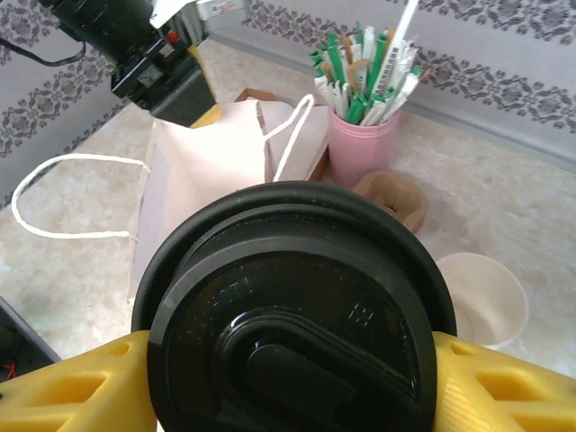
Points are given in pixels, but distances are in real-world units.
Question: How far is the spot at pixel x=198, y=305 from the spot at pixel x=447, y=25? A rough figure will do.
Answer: 66 cm

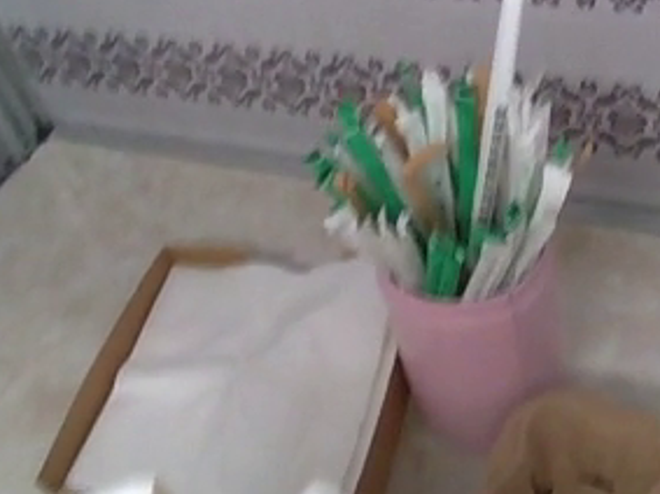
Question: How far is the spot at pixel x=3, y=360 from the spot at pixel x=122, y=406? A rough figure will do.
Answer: 16 cm

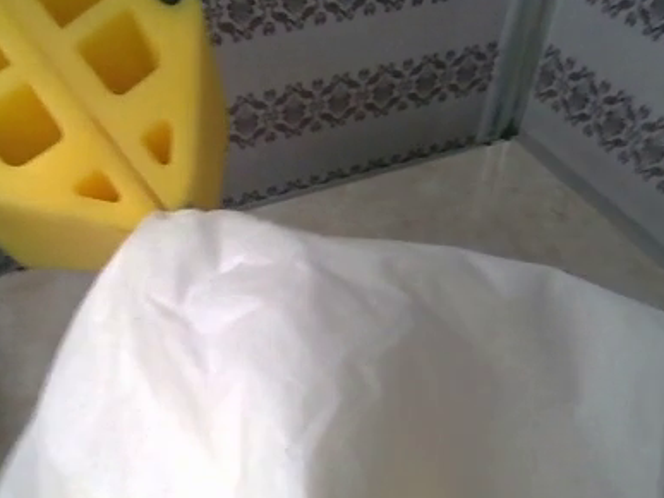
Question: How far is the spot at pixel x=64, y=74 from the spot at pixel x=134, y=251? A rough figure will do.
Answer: 3 cm

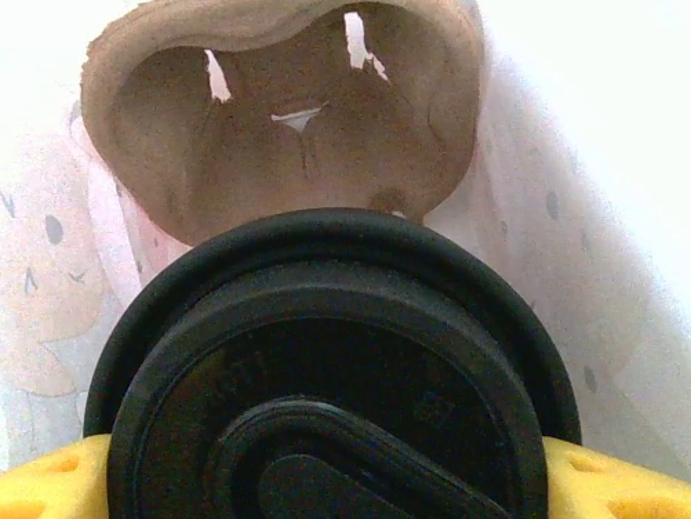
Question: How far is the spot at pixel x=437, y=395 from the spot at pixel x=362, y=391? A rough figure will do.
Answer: 1 cm

